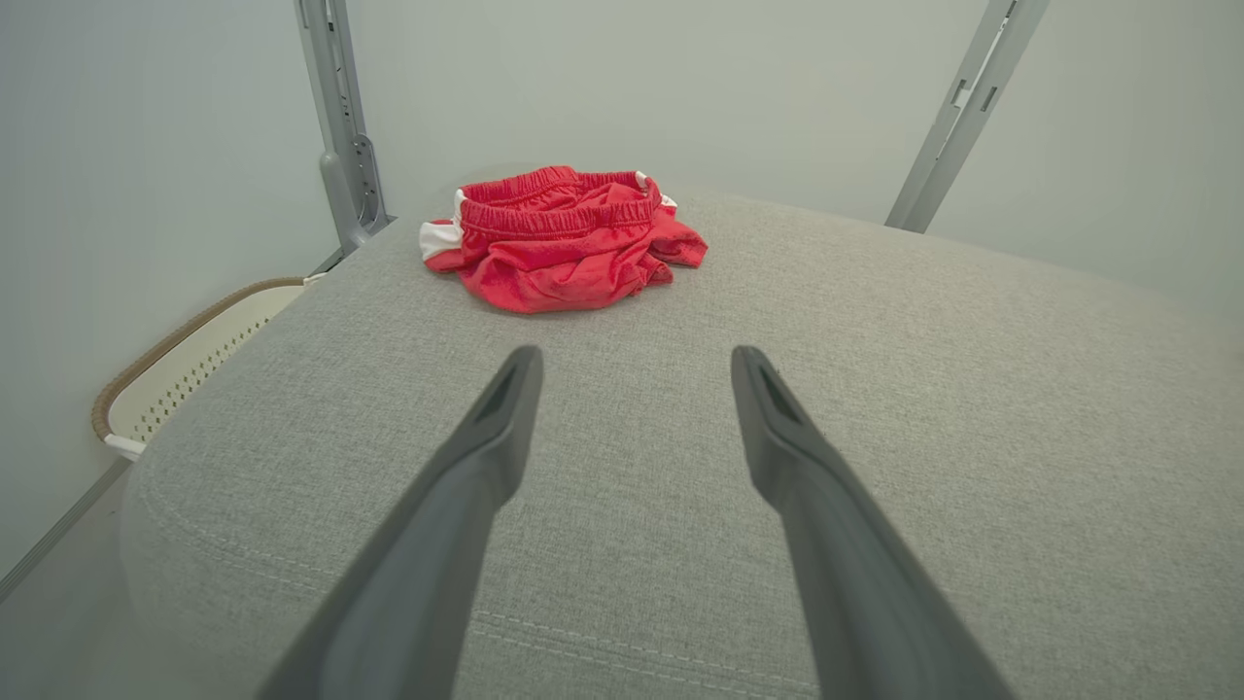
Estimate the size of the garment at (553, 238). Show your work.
Physical span ≈ 20.1 cm
Endpoints: (421, 247), (692, 229)
Apparent span = √((692 − 421)² + (247 − 229)²) = 272 px
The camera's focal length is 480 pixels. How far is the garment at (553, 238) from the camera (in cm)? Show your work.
Depth = focal length × physical span / apparent span = 480 × 20.1 / 272 = 35.5 cm
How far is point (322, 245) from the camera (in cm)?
80.6
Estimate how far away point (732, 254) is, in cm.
40.9
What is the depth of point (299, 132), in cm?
70.7
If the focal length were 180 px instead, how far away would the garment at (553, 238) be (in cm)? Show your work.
Depth = focal length × physical span / apparent span = 180 × 20.1 / 272 = 13.3 cm
